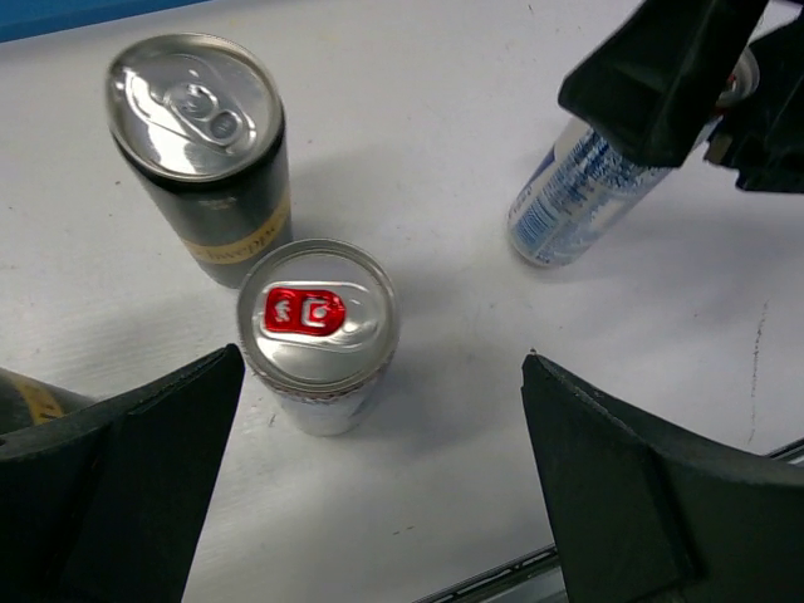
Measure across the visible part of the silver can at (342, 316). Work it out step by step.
Real size ≈ 5.0 cm
Edge pixels: (261, 378), (389, 281)
Size in the image = √((389 - 261)² + (378 - 281)²) = 161 px
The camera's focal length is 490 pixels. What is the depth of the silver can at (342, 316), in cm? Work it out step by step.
Depth = focal length · real size / size in the image = 490 · 5.0 / 161 = 15.2 cm
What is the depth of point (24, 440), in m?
0.08
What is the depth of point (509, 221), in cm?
30.3
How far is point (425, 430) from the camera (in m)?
0.28
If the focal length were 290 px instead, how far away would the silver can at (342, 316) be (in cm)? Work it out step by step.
Depth = focal length · real size / size in the image = 290 · 5.0 / 161 = 9.0 cm
